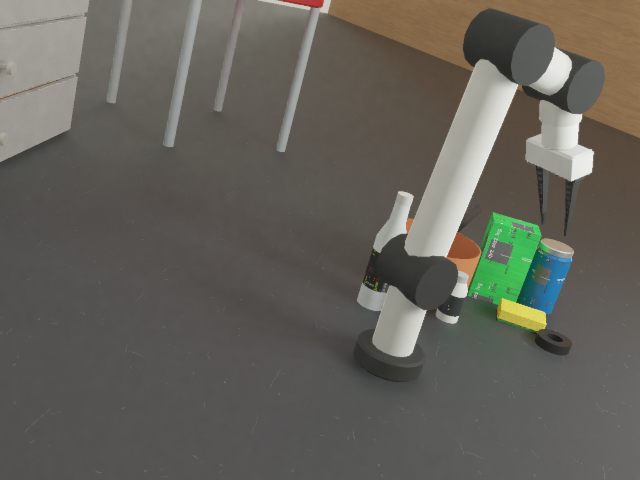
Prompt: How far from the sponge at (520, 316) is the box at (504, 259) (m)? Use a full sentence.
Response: The direct distance between the box at (504, 259) and the sponge at (520, 316) works out to 0.13 m.

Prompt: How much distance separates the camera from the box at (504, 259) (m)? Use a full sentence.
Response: From the viewpoint of this photo, the box at (504, 259) is 1.70 m away.

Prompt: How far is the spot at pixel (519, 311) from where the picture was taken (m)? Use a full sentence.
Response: The spot at pixel (519, 311) is at a depth of 1.65 m.

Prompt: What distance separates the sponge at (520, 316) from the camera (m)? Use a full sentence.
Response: The sponge at (520, 316) lies at roughly 1.64 m from the camera.

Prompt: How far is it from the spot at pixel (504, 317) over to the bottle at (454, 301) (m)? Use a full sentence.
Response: The spot at pixel (504, 317) and the bottle at (454, 301) sit about 0.14 m from each other.

